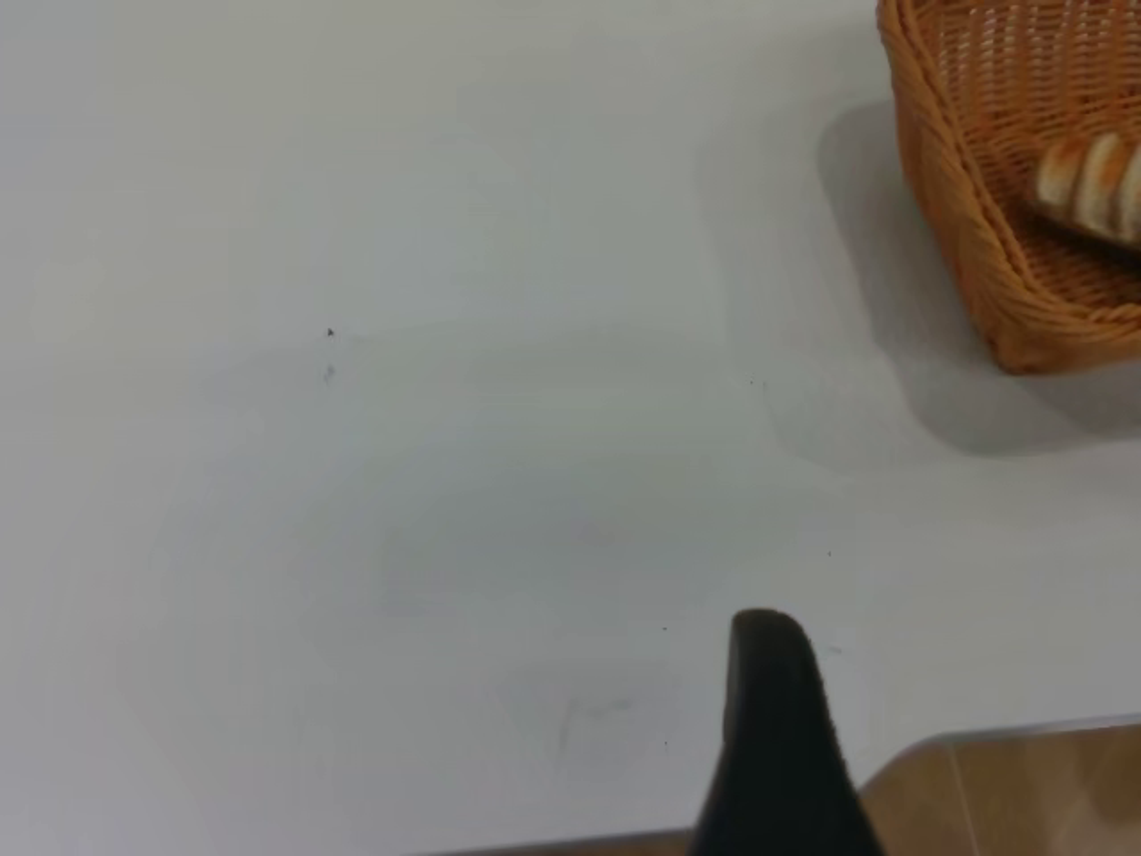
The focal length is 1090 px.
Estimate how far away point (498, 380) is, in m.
0.492
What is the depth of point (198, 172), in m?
0.546
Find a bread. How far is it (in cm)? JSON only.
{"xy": [1088, 179], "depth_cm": 46.0}
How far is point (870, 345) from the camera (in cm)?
49.8
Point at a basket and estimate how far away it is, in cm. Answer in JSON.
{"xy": [995, 79], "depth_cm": 52.3}
